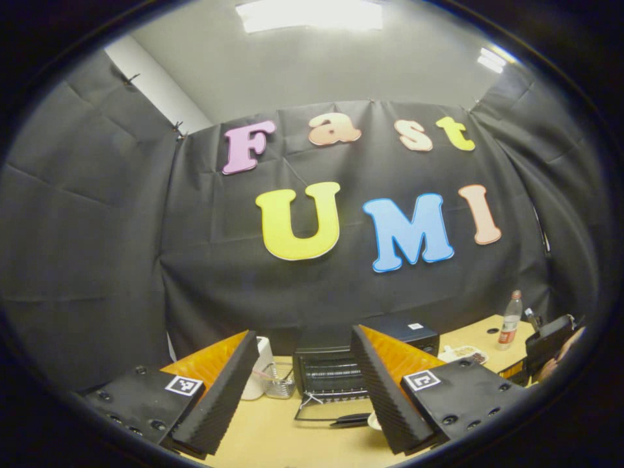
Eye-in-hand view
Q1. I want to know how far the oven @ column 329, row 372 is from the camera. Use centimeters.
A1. 49.0 cm

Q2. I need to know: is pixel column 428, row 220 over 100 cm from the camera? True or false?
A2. false

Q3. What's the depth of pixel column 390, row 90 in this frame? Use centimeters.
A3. 177.6 cm

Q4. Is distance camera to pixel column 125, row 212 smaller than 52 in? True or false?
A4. true

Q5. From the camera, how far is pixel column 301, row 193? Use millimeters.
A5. 864 mm

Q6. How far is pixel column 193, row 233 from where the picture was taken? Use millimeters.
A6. 834 mm

